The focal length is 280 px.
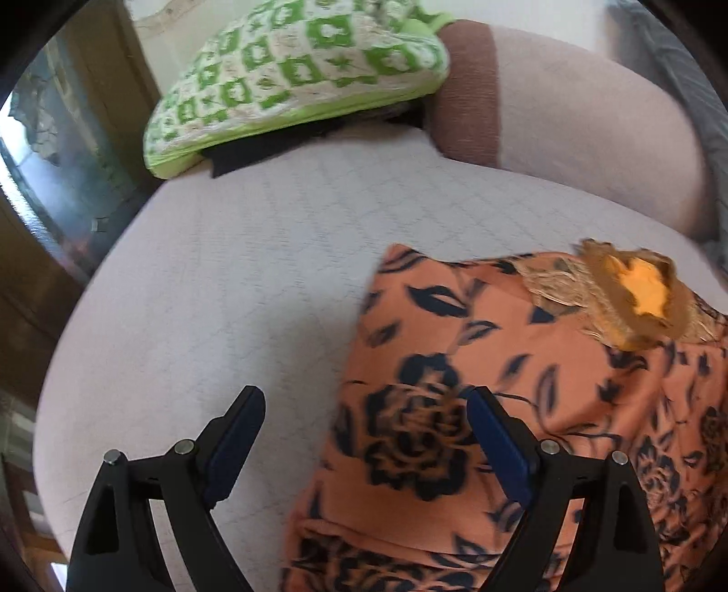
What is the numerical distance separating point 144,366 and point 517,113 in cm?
49.9

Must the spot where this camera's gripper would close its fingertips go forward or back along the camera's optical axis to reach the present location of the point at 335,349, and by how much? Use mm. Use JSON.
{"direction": "forward", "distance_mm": 61}

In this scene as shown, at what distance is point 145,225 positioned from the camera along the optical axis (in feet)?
1.23

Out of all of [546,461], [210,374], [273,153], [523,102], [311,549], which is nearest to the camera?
[546,461]

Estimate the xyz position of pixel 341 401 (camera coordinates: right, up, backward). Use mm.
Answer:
(-13, -51, -156)

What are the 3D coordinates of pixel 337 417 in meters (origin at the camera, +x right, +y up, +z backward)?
(-0.015, -0.059, -0.151)

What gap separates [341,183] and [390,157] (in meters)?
0.09

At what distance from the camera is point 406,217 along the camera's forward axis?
0.856ft

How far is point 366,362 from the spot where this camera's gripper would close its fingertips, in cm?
3.4

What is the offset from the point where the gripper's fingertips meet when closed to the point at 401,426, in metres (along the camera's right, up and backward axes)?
(0.020, -0.026, -0.011)

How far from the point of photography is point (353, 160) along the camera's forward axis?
1.076ft

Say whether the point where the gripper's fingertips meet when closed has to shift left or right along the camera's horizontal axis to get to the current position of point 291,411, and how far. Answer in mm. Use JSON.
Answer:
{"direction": "left", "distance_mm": 47}

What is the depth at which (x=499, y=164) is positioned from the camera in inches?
11.56

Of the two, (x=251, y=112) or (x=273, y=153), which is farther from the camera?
(x=273, y=153)

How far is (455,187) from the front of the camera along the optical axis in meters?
0.29

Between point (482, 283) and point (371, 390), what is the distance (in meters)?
0.11

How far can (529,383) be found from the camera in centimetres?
15.1

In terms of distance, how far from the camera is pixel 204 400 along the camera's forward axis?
0.597ft

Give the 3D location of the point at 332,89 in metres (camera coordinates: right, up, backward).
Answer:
(-0.030, 0.221, -0.210)

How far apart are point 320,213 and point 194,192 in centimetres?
26.5

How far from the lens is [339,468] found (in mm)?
132

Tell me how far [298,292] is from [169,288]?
16.8 centimetres

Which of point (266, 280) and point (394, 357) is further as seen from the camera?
point (266, 280)

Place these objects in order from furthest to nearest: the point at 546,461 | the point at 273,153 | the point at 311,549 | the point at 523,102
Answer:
the point at 273,153 > the point at 523,102 > the point at 311,549 > the point at 546,461

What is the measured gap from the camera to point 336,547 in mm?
108

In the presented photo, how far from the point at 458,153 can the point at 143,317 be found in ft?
1.44

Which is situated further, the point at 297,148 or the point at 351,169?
the point at 297,148
